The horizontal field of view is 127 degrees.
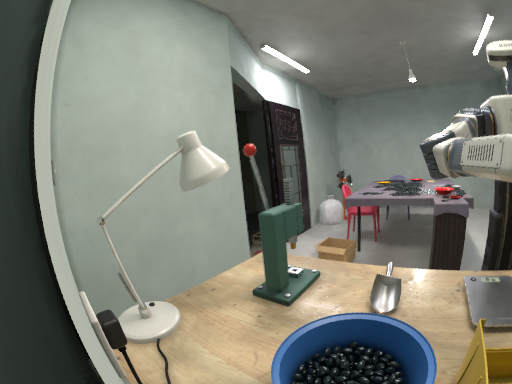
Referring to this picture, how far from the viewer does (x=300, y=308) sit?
1.650 feet

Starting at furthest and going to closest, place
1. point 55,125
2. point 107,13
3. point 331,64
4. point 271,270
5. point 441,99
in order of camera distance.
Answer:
point 441,99 → point 331,64 → point 107,13 → point 55,125 → point 271,270

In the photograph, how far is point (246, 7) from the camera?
1.669m

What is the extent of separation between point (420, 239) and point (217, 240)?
9.010 ft

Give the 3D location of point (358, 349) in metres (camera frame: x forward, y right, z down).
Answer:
(0.298, 0.173, 0.265)

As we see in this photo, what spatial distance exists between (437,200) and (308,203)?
2371 mm

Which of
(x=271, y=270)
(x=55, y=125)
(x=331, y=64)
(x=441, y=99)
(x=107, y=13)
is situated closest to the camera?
(x=271, y=270)

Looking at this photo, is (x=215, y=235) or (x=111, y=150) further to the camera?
(x=215, y=235)

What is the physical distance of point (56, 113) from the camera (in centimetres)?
84.4

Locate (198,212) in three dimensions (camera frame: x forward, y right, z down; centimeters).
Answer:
(160.2, -40.9, 14.6)

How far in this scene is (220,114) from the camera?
1765mm

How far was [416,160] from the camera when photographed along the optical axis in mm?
4134

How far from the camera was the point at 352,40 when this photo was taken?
231.1 centimetres

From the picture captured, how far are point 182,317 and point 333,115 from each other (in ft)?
18.207

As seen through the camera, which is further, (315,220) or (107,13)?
(315,220)

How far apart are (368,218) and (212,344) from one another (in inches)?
171.20

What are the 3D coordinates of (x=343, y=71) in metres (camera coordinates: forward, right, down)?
(3.390, 1.502, -2.069)

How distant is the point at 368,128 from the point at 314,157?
1.767 metres

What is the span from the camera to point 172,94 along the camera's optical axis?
4.658 feet

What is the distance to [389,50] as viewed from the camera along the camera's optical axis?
8.066 feet

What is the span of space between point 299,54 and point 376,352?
10.937 ft

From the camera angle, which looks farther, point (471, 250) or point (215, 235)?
point (471, 250)

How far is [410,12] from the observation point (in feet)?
4.916
